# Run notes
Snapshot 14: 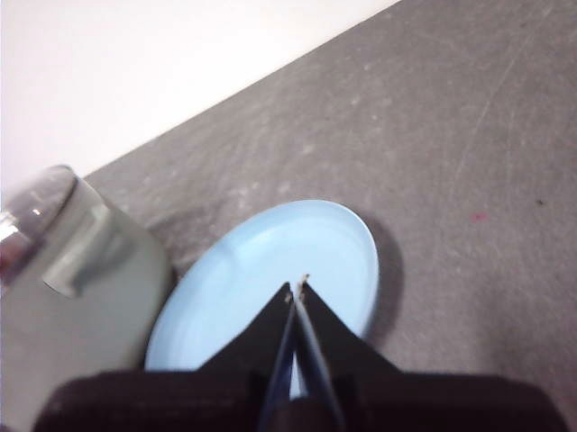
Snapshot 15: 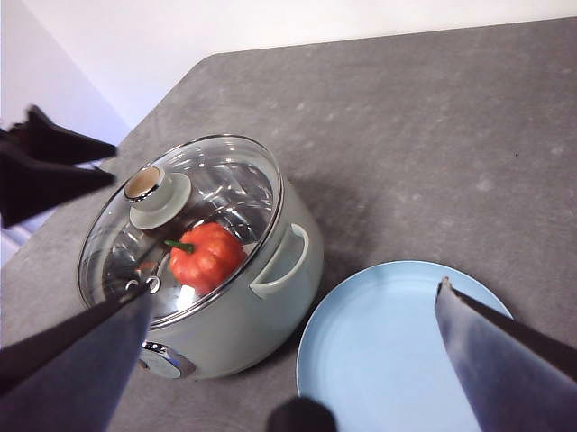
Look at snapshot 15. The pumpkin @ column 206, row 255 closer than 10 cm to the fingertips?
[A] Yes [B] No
[B] No
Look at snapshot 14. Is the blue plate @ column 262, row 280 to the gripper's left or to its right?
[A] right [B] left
[B] left
